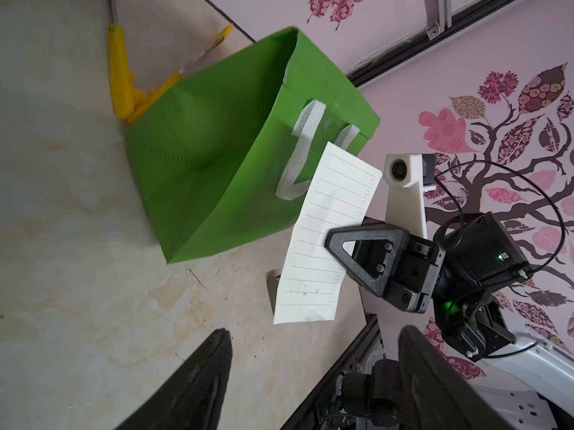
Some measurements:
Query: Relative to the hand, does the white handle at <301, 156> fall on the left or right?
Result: left
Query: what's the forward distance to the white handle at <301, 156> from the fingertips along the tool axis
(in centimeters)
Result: 19.1
